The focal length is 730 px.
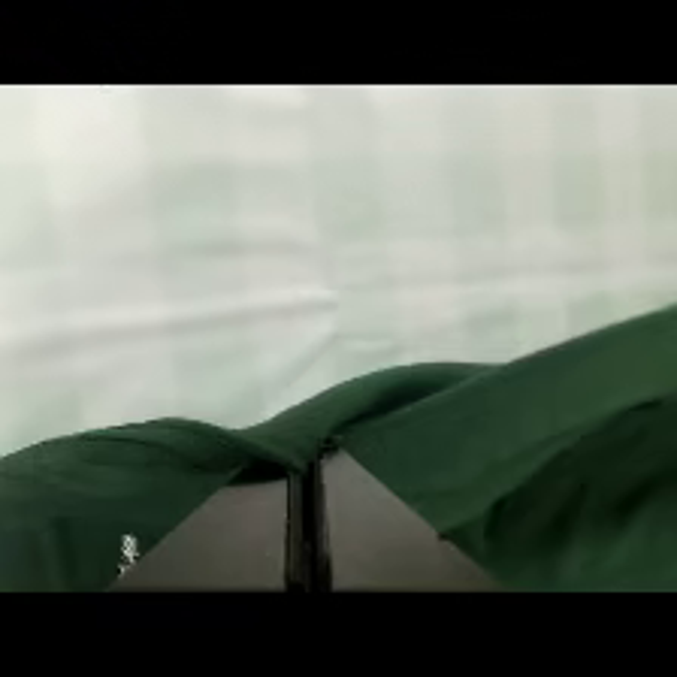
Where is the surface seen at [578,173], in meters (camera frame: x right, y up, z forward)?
(0.152, 0.102, 0.420)

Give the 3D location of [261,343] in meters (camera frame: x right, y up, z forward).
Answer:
(-0.024, 0.003, 0.325)

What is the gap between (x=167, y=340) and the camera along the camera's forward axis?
0.999 ft

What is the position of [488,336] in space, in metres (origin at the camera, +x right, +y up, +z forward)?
(0.092, 0.007, 0.387)

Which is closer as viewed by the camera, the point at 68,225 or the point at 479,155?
the point at 68,225

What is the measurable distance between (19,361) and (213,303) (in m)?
0.082

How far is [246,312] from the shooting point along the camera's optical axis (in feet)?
1.056

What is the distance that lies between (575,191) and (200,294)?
0.776 feet

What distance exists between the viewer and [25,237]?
0.915 ft

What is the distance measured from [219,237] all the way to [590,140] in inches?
9.53

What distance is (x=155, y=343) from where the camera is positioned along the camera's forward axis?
0.302 m

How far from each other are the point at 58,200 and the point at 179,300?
0.202ft

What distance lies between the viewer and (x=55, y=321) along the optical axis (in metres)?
0.284

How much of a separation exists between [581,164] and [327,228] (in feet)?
0.577

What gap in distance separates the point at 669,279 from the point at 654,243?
1.04 inches

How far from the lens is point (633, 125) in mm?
442

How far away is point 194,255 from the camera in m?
0.311

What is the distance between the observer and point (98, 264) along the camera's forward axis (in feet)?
0.957

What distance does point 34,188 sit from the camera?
281mm
